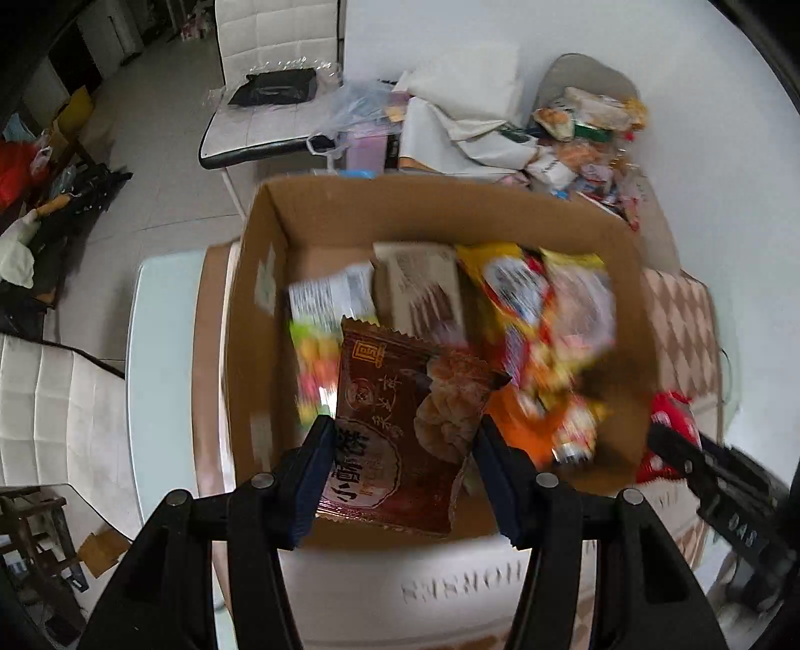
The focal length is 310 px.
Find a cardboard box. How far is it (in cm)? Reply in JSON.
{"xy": [309, 226], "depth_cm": 23.8}
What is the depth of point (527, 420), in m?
0.219
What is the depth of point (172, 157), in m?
0.978
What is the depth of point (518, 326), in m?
0.242
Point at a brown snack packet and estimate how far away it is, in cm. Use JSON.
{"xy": [412, 398], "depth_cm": 9.8}
